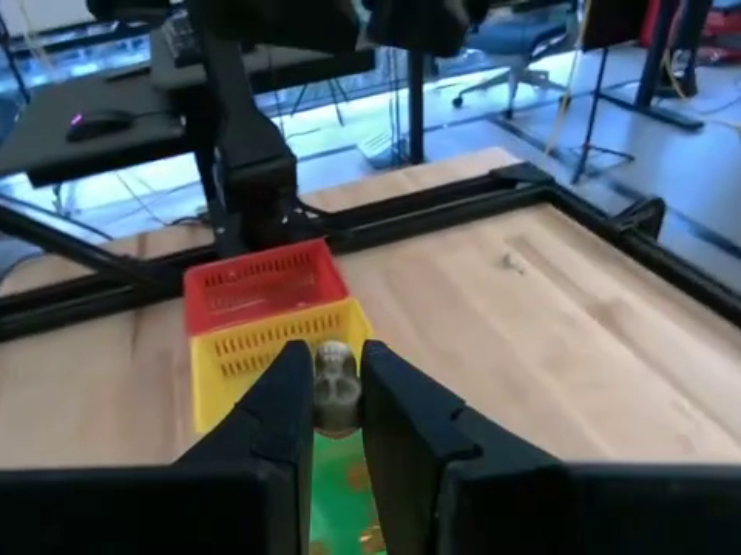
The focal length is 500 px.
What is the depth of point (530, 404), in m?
0.40
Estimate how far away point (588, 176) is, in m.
2.40
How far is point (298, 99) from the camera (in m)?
3.44
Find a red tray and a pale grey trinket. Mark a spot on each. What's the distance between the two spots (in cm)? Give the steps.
Red tray: pixel (261, 285), depth ≈ 55.5 cm
Pale grey trinket: pixel (332, 384), depth ≈ 10.4 cm
Gap in the image plane ≈ 4.8 cm
Depth gap = 55.5 - 10.4 = 45.1 cm
Total distance = √(gap in the image plane² + depth gap²) = √(4.8² + 45.1²) = 45.4 cm
